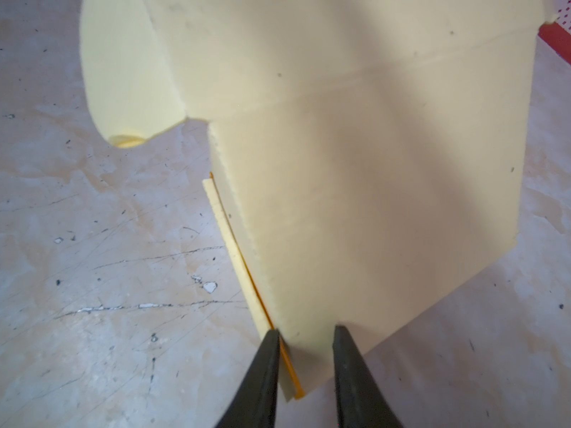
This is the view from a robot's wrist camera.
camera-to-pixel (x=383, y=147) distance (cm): 8.8
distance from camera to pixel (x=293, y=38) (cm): 6.7
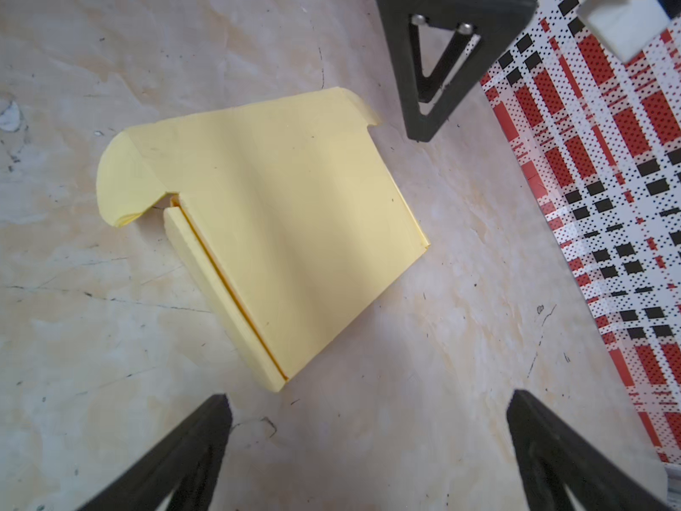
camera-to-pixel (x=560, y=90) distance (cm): 43.1
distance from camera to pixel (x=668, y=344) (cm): 43.3
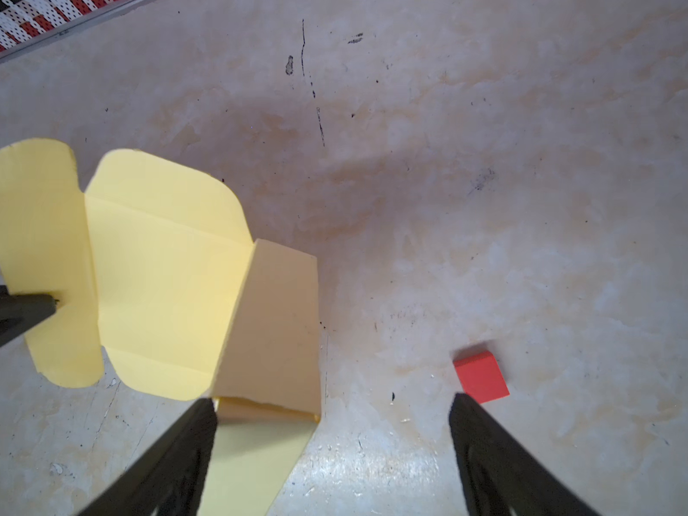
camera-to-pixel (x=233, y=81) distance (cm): 32.8
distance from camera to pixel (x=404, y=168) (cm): 27.4
